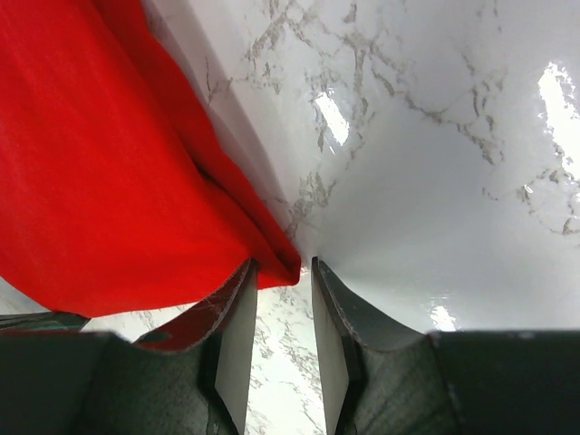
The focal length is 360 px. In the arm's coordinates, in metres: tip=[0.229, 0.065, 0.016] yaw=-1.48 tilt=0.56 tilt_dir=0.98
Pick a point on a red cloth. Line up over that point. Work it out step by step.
Red cloth: at (128, 212)
Where the gripper would land: (285, 265)
Gap right in the image ≈ -0.080 m
Gap up in the image ≈ 0.010 m
Image right, in the arm's axes = (cos(yaw), sin(yaw)) = (cos(-1.48), sin(-1.48)) = (0.091, -0.996)
Image up, in the arm's axes = (-sin(yaw), cos(yaw)) = (0.996, 0.091)
Move = gap right × image right + gap up × image up = -0.080 × (0.091, -0.996) + 0.010 × (0.996, 0.091) = (0.003, 0.081) m
Target = tip + move = (0.229, 0.065) + (0.003, 0.081) = (0.232, 0.146) m
Length of the move = √(0.003² + 0.081²) = 0.081 m
Lined up before the move (within 0.02 m)? 0.081 ≥ 0.02, so no
